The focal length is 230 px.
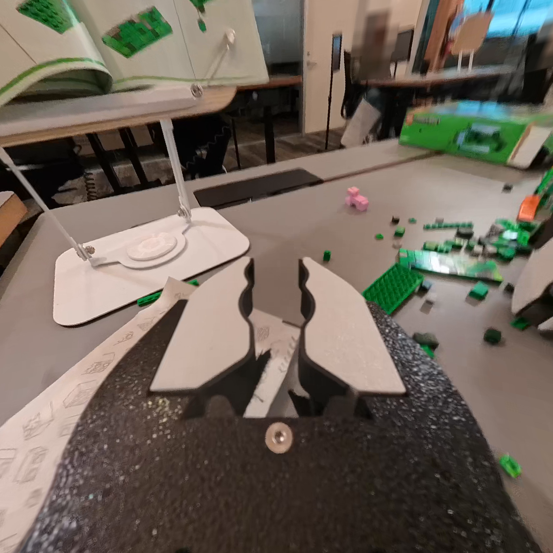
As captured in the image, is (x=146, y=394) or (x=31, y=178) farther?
(x=31, y=178)

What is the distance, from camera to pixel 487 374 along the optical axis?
175 mm

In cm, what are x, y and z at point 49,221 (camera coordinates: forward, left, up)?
(40.7, 39.7, 9.7)

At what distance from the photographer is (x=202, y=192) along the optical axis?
470mm

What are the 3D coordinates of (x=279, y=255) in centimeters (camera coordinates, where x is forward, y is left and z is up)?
(29.8, -0.4, 2.6)

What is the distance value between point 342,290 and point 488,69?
11.870 feet

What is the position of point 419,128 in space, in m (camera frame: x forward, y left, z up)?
(0.600, -0.370, 0.383)

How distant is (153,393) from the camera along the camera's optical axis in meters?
0.06

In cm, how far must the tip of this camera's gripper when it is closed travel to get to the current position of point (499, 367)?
19.1

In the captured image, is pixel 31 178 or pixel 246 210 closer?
pixel 246 210

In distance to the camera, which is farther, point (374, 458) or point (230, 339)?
point (230, 339)

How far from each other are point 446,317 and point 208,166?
2272 millimetres

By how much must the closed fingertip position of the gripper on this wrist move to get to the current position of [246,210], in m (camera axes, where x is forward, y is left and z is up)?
(0.254, 0.051, 0.104)

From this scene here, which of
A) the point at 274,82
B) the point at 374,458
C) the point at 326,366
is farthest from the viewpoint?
the point at 274,82

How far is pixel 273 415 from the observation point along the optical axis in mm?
162

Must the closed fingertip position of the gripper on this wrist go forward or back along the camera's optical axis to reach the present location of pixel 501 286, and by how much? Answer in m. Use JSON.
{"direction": "forward", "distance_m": 0.096}

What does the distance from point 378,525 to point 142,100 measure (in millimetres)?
294

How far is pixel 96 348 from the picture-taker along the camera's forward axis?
0.637 feet

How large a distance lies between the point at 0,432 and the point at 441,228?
0.48 m

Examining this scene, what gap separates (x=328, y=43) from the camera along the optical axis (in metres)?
3.37

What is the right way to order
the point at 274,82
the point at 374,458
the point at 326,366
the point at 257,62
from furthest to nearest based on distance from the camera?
the point at 274,82, the point at 257,62, the point at 326,366, the point at 374,458

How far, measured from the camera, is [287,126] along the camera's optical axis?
3868mm

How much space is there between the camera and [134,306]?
246 millimetres

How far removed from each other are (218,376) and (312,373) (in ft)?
0.09

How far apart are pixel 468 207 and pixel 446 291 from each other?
0.713ft

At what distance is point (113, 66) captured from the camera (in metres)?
0.19

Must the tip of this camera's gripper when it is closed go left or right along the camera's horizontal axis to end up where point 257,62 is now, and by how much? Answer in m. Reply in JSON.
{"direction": "left", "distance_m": 0.023}
